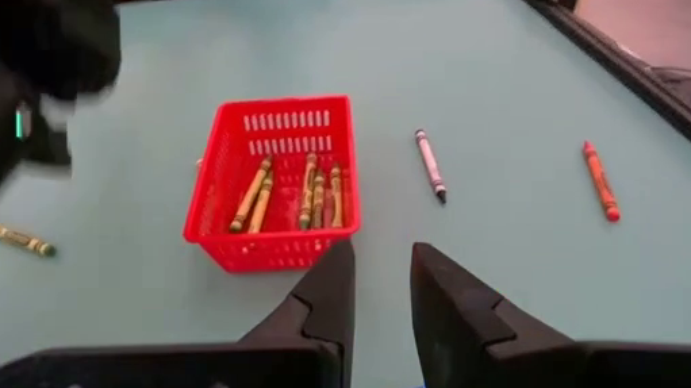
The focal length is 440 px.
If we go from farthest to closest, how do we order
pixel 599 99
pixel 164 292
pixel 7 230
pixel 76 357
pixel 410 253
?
pixel 599 99, pixel 7 230, pixel 164 292, pixel 410 253, pixel 76 357

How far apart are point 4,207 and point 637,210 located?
1.739 feet

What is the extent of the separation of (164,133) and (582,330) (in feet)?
1.320

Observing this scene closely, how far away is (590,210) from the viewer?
0.349m

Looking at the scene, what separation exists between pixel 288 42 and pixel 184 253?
0.339 metres

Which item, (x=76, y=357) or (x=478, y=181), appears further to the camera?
(x=478, y=181)

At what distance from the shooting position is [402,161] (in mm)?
400

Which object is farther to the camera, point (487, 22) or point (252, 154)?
point (487, 22)

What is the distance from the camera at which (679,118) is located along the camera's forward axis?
0.409 meters

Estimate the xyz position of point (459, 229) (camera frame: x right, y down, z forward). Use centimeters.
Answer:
(8.8, 2.7, 34.3)

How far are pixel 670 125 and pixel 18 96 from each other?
0.507m

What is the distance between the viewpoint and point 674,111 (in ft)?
1.357

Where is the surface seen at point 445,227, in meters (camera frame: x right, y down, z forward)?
(0.078, 0.026, 0.345)

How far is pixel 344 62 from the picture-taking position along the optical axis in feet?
1.730

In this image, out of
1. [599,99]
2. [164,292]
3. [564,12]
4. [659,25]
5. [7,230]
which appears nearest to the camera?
[164,292]

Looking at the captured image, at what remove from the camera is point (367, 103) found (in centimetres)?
46.7

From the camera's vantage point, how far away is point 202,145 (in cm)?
42.9

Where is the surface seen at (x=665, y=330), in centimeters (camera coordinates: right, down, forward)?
(20.1, 8.6, 27.7)

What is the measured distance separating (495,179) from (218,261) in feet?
0.779

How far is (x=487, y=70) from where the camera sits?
500mm

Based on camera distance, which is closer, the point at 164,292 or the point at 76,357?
the point at 76,357

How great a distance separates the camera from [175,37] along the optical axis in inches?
23.38

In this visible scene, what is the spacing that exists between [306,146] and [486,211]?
0.166 m
